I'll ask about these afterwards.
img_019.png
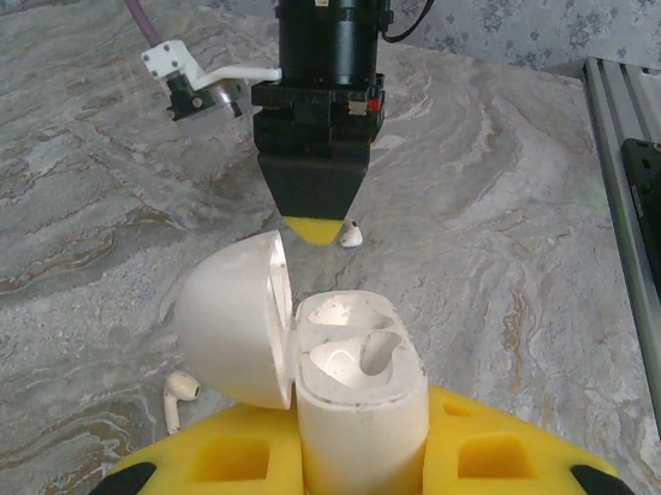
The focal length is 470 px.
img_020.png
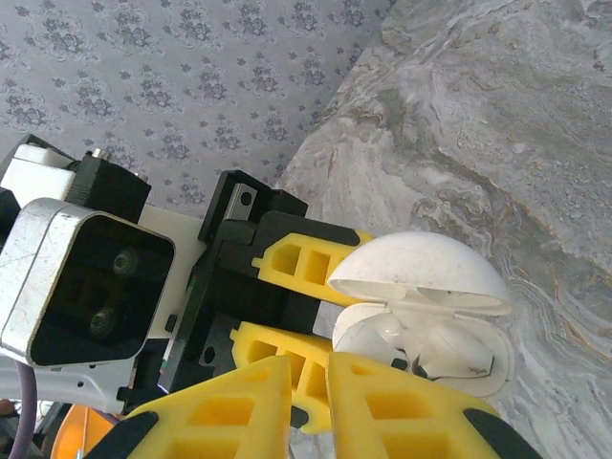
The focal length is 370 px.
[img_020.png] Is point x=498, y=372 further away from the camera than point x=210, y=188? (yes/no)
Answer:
No
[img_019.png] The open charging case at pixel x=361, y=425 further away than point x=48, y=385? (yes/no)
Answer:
No
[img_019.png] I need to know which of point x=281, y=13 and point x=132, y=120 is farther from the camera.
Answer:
Point x=132, y=120 is farther.
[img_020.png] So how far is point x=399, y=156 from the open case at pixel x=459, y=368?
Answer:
37.4 centimetres
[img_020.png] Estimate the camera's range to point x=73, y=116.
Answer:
It's roughly 53.8 centimetres from the lens.
